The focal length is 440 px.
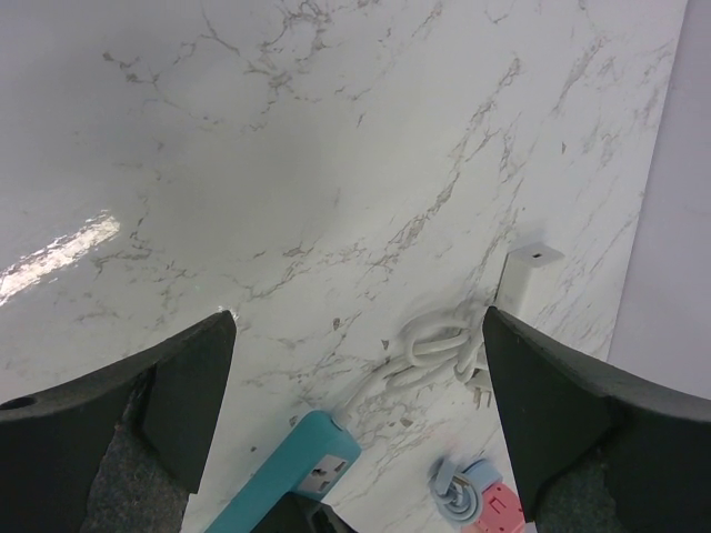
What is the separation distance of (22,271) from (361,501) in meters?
0.394

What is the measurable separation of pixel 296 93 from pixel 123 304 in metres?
0.131

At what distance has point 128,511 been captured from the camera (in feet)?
0.275

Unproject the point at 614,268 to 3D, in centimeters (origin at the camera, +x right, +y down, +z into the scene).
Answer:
(34.7, 0.0, 59.2)

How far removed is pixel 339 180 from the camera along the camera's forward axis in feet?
0.819

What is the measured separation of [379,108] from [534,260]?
22.4 centimetres

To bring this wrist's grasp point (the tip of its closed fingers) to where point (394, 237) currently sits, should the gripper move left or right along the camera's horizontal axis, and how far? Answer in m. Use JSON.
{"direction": "right", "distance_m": 0.024}

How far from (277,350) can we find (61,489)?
0.712 feet

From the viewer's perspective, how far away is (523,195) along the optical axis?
372mm

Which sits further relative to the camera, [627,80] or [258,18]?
[627,80]

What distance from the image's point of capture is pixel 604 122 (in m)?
0.399

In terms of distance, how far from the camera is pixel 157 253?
20.6cm

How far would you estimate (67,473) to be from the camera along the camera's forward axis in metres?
0.067

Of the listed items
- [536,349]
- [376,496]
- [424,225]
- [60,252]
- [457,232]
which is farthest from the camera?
[376,496]

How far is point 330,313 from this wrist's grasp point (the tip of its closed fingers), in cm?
14.8

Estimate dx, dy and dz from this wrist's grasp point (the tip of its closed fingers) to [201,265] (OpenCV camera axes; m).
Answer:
(-0.080, -0.020, 0.073)

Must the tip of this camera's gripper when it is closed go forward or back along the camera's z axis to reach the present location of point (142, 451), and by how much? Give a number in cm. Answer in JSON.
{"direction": "back", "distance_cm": 6.0}

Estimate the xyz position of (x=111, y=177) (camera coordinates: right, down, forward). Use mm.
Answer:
(-104, -38, 179)

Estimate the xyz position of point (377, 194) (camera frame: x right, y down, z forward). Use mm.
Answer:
(9, -46, 272)

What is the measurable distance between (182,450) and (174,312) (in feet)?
0.430

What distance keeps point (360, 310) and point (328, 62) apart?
16.5cm

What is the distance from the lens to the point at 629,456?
6.8 centimetres

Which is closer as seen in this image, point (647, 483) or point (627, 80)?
point (647, 483)

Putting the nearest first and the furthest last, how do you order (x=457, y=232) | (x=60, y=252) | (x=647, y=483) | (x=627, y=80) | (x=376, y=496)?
(x=647, y=483), (x=60, y=252), (x=457, y=232), (x=627, y=80), (x=376, y=496)

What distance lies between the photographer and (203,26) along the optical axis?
174 mm

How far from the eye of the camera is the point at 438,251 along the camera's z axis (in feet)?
1.102
